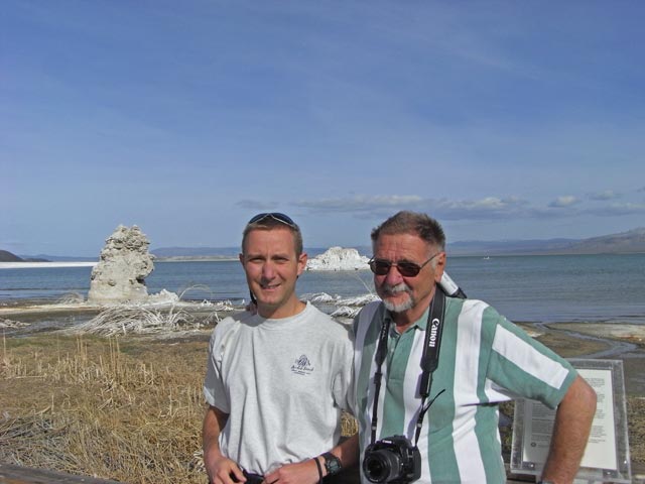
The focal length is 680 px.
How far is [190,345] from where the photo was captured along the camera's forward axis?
19203 mm

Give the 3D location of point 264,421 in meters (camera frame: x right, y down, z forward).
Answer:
(-0.26, 0.80, 2.98)

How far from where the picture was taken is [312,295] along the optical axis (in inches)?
1612

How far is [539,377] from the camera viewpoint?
8.85 feet

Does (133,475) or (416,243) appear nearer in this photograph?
(416,243)

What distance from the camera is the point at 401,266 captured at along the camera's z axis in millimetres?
2922

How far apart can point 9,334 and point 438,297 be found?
1000 inches

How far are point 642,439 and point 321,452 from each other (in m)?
5.64

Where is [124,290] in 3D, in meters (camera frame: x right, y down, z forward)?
(-11.42, 2.82, 38.94)

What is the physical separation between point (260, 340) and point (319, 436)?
50 cm

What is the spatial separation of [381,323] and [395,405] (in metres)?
0.37

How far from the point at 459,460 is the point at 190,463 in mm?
4205

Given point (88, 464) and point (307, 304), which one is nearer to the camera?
point (307, 304)

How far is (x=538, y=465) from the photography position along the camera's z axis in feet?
10.2

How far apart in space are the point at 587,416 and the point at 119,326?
22995mm

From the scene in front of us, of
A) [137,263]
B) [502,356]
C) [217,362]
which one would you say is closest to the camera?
[502,356]

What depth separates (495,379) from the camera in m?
2.77

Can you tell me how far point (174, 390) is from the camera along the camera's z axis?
9.80 m

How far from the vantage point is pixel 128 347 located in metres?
19.5

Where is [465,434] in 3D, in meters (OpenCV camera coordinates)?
(0.58, 0.79, 2.76)

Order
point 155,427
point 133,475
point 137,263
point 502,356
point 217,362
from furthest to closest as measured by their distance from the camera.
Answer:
1. point 137,263
2. point 155,427
3. point 133,475
4. point 217,362
5. point 502,356

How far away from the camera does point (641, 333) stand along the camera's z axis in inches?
832
